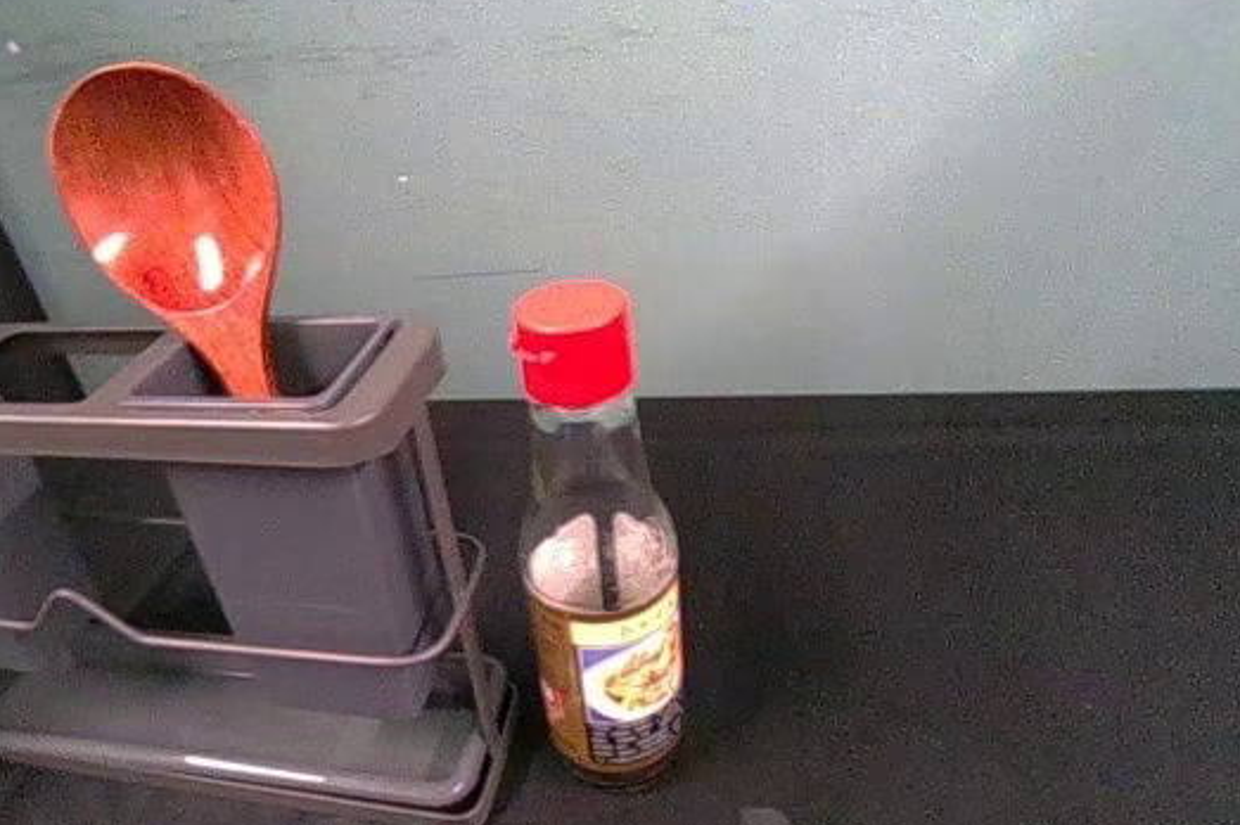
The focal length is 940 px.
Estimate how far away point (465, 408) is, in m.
0.541
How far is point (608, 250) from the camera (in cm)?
78.7
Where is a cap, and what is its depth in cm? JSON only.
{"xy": [570, 325], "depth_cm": 22.3}
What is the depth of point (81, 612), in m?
0.362
